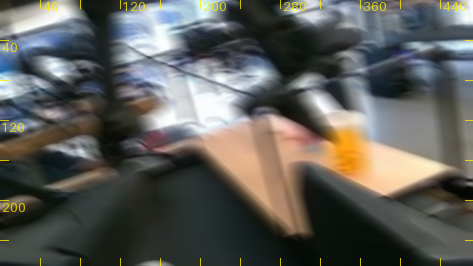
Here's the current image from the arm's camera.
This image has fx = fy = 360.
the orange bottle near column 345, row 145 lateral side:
Right.
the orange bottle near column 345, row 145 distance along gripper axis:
29.4cm.
